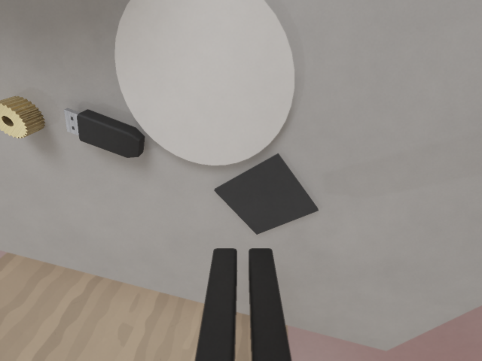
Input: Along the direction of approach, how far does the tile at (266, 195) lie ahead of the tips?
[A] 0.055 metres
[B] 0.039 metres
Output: [B] 0.039 metres
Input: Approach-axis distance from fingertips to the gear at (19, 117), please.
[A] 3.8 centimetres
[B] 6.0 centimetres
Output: [A] 3.8 centimetres
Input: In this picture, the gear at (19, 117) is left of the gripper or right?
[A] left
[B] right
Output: [A] left
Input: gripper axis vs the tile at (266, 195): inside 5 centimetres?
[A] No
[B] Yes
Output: [B] Yes
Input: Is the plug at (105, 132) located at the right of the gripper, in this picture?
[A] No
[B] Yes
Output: [A] No
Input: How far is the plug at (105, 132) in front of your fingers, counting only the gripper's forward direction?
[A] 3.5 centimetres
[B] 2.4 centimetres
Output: [A] 3.5 centimetres
